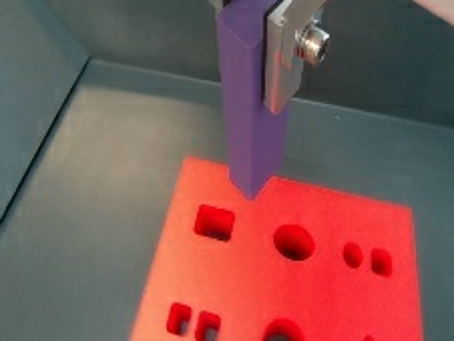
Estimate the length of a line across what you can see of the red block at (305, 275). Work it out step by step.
True span ~ 23.3 cm
Edge pixels: (149, 275), (416, 275)
Apparent span = 416 - 149 = 267 px
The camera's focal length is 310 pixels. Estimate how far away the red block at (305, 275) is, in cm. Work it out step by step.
Distance from the camera = focal length * true span / apparent span = 310 * 23.3 / 267 = 27.1 cm
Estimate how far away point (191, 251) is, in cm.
28.3
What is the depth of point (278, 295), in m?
0.265
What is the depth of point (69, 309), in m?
0.308
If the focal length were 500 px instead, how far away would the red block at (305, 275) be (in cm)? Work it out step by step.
Distance from the camera = focal length * true span / apparent span = 500 * 23.3 / 267 = 43.6 cm
